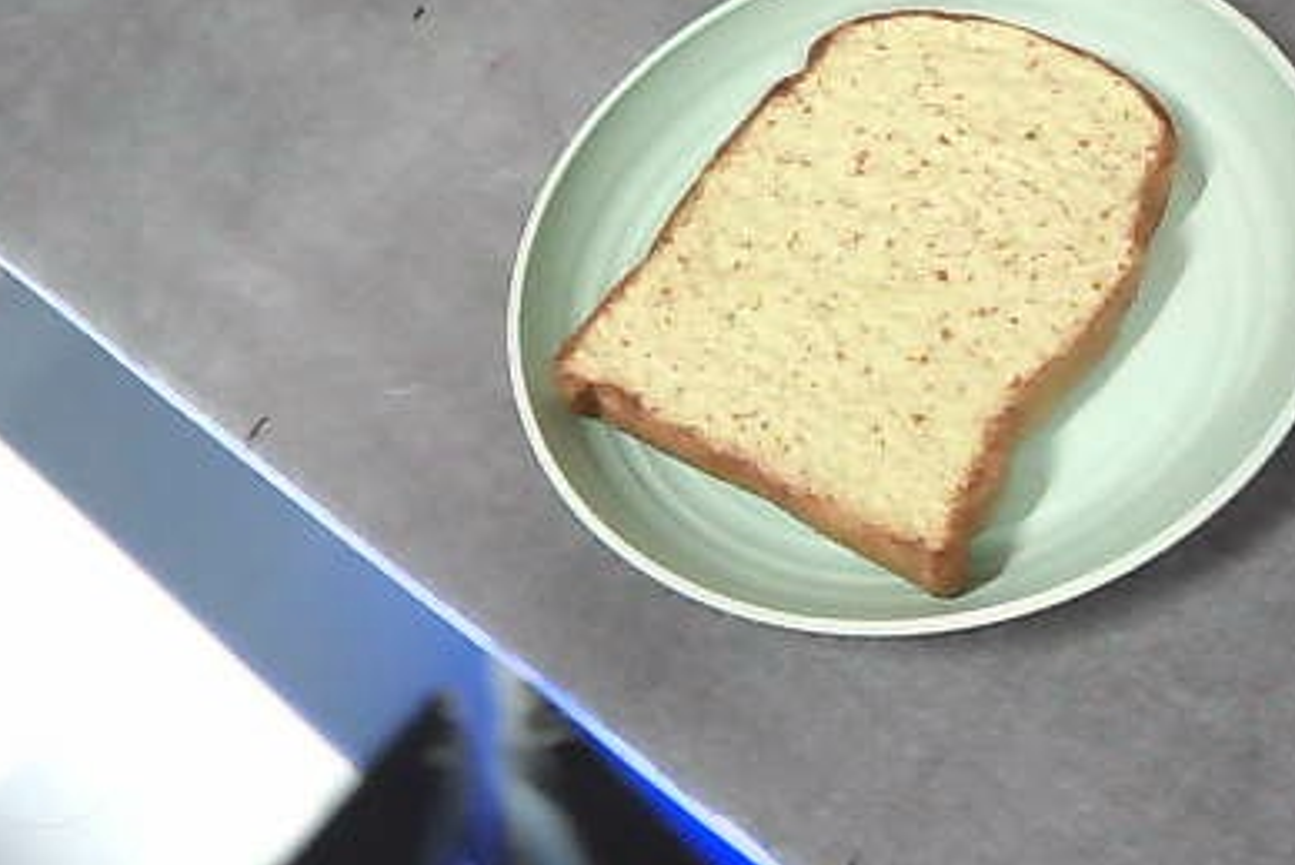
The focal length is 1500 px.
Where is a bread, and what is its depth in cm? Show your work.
Position in the image: (906, 255)
Endpoints: (752, 487), (1020, 28)
Apparent size = sqrt((1020 - 752)**2 + (487 - 28)**2) = 532 px
True size ~ 13.9 cm
Depth = focal length * true size / apparent size = 1500 * 13.9 / 532 = 39.2 cm
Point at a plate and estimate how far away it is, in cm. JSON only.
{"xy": [1179, 415], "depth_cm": 34.4}
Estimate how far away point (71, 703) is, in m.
0.435
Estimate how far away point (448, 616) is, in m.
0.401
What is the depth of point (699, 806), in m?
0.353
